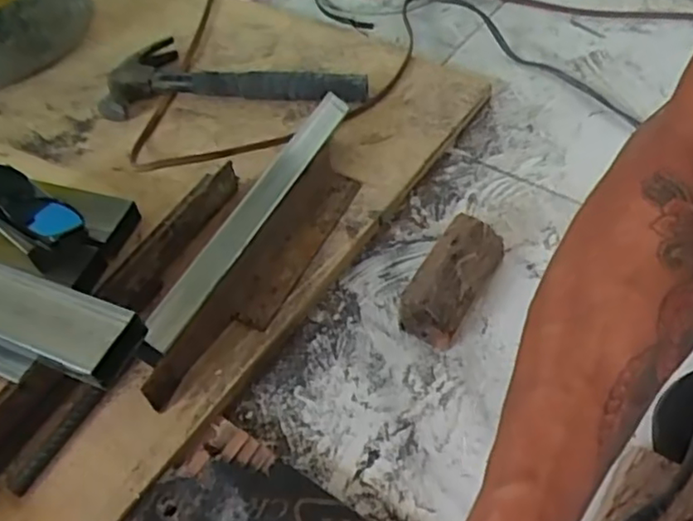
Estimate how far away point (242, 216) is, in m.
0.51
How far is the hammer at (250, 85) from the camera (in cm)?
69.1
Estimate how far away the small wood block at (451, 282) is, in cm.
51.5
